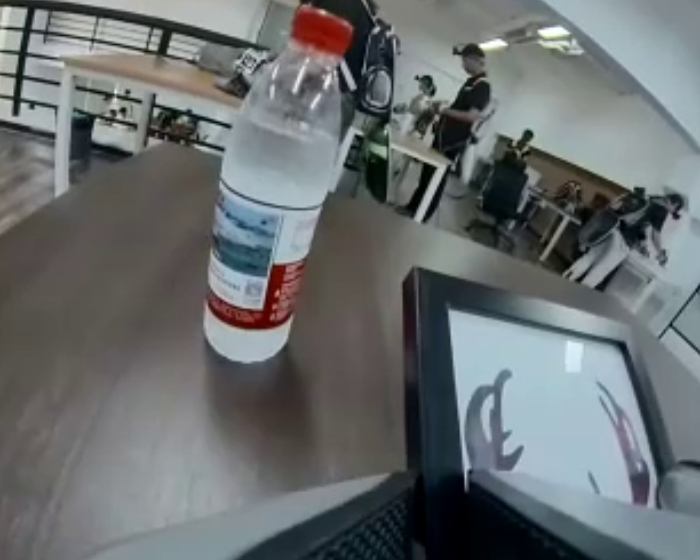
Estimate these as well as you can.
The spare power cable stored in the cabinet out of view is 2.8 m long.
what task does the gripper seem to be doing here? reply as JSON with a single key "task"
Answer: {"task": "reaching toward or handling a black-framed picture on a table"}
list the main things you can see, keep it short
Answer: bottle, picture frame, tables, office chair, bags, people, gripper jaws
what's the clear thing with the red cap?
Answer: a plastic bottle
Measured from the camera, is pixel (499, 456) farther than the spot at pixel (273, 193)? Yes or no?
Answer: No.
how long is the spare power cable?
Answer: The spare power cable is 2.8 m long.
